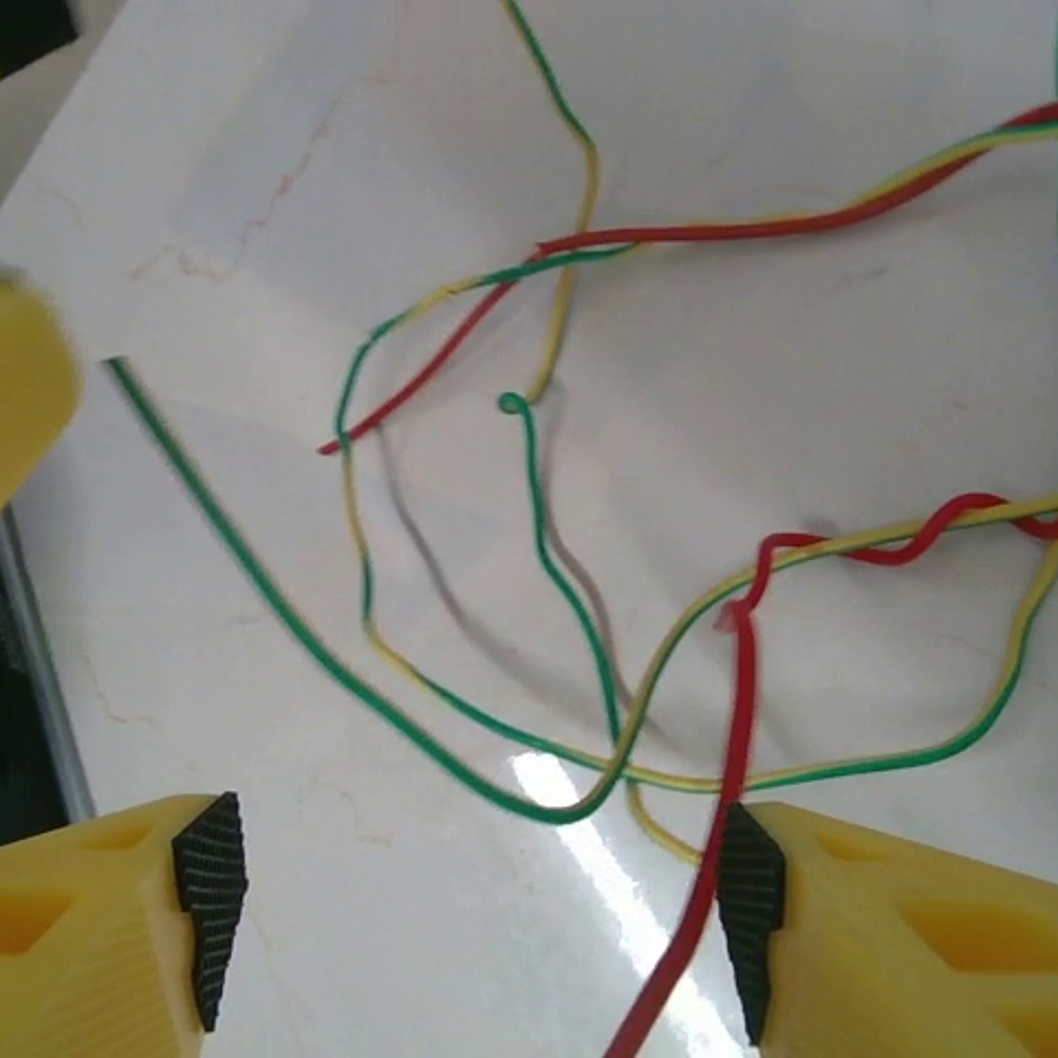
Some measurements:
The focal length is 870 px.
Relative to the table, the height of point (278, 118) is 0 cm.
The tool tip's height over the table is 10 cm.
